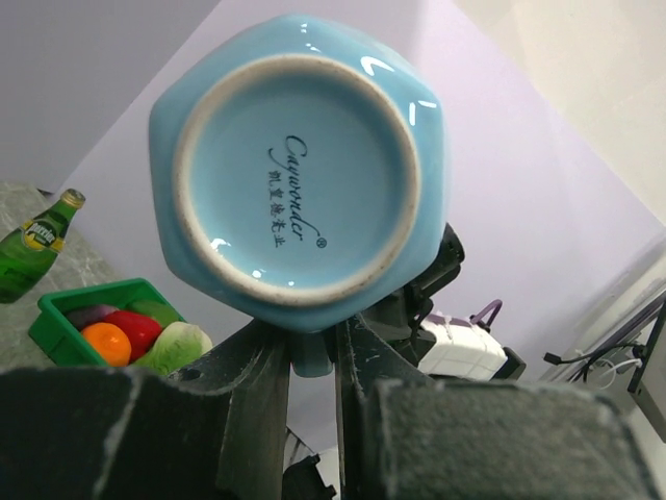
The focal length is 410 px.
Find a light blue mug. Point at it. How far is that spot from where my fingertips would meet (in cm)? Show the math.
Where the fingertips would meet: pixel (315, 301), depth ≈ 14.9 cm
Light blue mug: pixel (297, 143), depth ≈ 7.7 cm
Ahead = object depth - fingertip depth = 7.7 - 14.9 = -7.2 cm
Right of the fingertips ≈ -0.1 cm
Down from the fingertips ≈ -3.8 cm
Total distance = √(ahead² + right² + down²) = √((-7.2)² + (-0.1)² + (-3.8)²) = 8.1 cm
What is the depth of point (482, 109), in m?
0.80
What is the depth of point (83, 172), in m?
0.89
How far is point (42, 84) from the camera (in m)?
0.69
